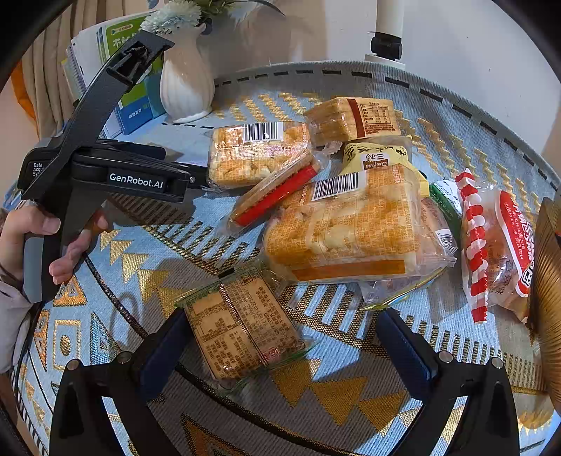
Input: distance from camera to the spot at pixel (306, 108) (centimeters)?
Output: 23.5
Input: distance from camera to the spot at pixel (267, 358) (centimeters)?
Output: 8.6
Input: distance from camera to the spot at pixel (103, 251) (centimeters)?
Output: 13.7
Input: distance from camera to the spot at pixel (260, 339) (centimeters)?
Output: 9.0
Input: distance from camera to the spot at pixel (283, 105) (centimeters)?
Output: 25.1
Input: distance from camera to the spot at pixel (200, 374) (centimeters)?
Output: 9.1
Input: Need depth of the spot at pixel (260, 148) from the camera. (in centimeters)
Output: 13.6
